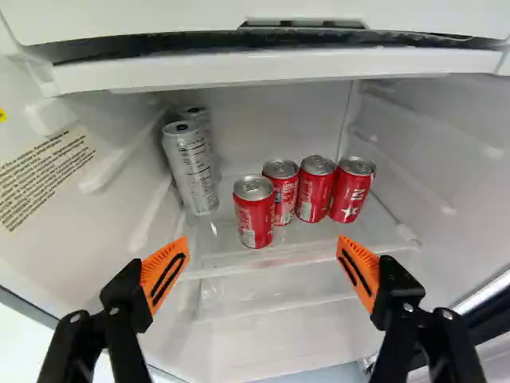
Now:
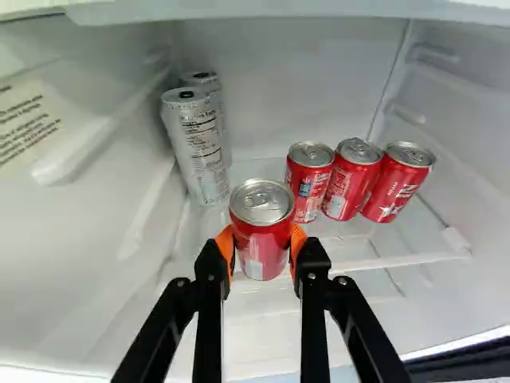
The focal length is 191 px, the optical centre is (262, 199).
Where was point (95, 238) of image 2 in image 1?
[115, 233]
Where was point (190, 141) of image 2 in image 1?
[185, 162]
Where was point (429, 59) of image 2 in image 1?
[374, 91]
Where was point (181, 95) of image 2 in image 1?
[177, 127]
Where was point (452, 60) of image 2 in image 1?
[389, 91]
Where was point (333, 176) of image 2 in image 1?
[300, 186]
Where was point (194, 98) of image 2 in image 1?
[187, 130]
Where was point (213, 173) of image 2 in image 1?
[204, 187]
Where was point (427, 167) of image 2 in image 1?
[369, 175]
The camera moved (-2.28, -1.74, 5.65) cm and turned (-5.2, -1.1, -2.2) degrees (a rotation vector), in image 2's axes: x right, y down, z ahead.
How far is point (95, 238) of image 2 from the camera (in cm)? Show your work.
Match in image 1: (115, 233)
Lens distortion: small
With the camera's turn undone = (115, 233) rotated by (5.2, 1.1, 2.2) degrees = (121, 210)
Shift in y = 210 - 238 = -28 px
Pixels from centre = 210 - 199 = 11 px
Depth = (focal length * move down - pixels from centre * move ahead) / shift = (191 * (-1.74) - 11 * 5.65) / (-28) = (-332.34 - 62.15) / (-28) = -394.49 / (-28) = 14.1 cm
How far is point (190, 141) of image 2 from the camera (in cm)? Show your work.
Match in image 1: (185, 162)
Lens distortion: small
With the camera's turn undone = (185, 162) rotated by (5.2, 1.1, 2.2) degrees = (189, 141)
Shift in x = 189 - 190 = -1 px, too small to triangulate
Depth ~ 22.3 cm
